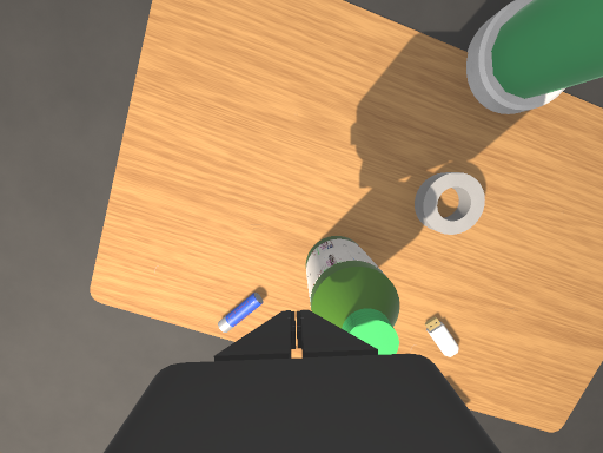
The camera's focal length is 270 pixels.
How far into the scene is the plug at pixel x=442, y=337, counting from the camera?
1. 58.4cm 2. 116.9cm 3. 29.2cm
3
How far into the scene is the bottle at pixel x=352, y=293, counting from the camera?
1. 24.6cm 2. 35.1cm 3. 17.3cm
3
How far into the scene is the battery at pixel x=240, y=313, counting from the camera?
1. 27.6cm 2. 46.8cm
1
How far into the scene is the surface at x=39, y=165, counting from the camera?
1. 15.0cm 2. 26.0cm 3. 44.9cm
2
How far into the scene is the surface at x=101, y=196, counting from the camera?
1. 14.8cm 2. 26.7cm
2
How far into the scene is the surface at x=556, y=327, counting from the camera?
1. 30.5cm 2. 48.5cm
1
